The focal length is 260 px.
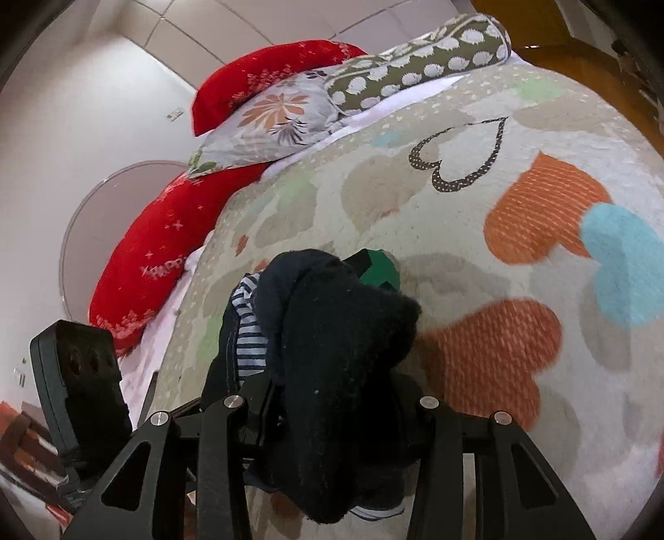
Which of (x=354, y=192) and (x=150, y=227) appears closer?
(x=354, y=192)

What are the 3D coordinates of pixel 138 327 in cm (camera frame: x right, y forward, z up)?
(-65.4, 69.4, -14.1)

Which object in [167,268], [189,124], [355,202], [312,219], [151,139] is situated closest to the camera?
[355,202]

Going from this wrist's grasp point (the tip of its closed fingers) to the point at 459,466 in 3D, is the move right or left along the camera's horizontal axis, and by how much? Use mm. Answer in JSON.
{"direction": "right", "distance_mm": 34}

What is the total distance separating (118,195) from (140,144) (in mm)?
439

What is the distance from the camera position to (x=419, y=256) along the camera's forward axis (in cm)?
18.7

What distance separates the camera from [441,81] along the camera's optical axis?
0.299 m

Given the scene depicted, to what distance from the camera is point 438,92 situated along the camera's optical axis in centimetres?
29.5

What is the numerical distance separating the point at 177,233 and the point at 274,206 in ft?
1.257

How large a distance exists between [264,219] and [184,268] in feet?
1.425

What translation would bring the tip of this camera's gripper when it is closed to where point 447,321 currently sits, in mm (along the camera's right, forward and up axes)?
(75, 19, 14)

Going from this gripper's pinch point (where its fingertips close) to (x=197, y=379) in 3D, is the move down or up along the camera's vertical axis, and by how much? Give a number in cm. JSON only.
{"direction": "down", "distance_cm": 10.1}

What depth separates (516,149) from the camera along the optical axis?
0.155 meters

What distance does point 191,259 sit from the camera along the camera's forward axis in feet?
2.105

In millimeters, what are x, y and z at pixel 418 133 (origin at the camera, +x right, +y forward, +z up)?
(112, 261, 188)

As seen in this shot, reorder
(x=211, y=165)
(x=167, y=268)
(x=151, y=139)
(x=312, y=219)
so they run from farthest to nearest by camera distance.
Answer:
(x=151, y=139)
(x=167, y=268)
(x=211, y=165)
(x=312, y=219)

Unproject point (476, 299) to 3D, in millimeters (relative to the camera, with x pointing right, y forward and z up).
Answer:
(93, 141, -8)

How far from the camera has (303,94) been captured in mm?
508

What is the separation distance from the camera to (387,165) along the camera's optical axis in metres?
0.268

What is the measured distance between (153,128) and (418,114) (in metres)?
1.990

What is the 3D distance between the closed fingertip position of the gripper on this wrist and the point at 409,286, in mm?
86

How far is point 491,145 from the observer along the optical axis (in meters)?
0.176

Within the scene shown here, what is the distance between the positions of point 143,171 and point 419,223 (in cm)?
185.7

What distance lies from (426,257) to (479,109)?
226 millimetres

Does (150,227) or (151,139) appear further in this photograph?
(151,139)

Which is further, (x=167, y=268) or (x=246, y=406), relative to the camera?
(x=167, y=268)

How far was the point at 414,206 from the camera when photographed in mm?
214
